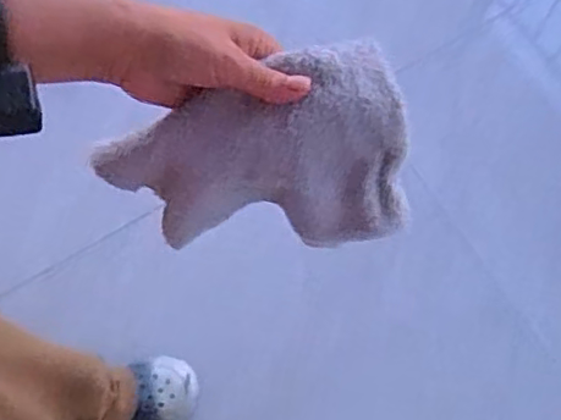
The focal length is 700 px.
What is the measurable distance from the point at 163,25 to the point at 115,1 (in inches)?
1.13

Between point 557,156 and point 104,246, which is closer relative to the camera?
point 104,246

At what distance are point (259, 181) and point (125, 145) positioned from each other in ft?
0.310

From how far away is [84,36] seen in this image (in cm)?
39.1

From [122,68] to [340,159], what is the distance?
5.40 inches

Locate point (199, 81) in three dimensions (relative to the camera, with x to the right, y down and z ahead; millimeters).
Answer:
(-46, -74, 403)

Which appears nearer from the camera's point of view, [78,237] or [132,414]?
[132,414]

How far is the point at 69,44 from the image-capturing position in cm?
39.4

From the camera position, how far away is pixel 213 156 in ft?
1.402

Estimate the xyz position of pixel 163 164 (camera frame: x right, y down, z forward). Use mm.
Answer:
(-74, -29, 444)

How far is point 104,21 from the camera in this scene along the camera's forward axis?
1.270 feet

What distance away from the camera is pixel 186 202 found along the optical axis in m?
0.464

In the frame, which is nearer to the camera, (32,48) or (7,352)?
(32,48)

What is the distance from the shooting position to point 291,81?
0.401 m

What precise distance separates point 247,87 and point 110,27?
8.2 centimetres

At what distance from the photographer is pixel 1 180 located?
1263mm

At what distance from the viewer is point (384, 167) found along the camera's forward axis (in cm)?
42.2

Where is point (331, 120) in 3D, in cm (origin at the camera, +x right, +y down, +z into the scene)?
(3.0, -5.2, 40.5)

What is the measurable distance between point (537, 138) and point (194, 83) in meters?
2.423

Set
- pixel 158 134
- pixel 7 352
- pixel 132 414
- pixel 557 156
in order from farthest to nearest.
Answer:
pixel 557 156 > pixel 132 414 > pixel 7 352 > pixel 158 134

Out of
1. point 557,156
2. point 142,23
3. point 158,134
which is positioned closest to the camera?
point 142,23

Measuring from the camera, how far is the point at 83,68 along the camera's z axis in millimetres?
407
